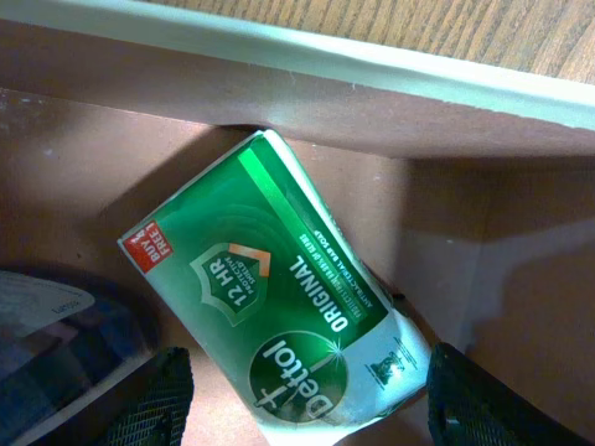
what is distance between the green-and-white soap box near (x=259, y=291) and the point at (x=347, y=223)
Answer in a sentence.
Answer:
The 3D distance between the green-and-white soap box near (x=259, y=291) and the point at (x=347, y=223) comes to 4.4 cm.
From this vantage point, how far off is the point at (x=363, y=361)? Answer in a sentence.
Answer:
The z-distance from the camera to the point at (x=363, y=361) is 11.0 cm.
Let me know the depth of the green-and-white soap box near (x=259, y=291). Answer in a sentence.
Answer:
The distance from the camera to the green-and-white soap box near (x=259, y=291) is 10.9 cm.
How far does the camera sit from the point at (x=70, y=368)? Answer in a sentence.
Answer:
The point at (x=70, y=368) appears at a camera distance of 9.8 cm.
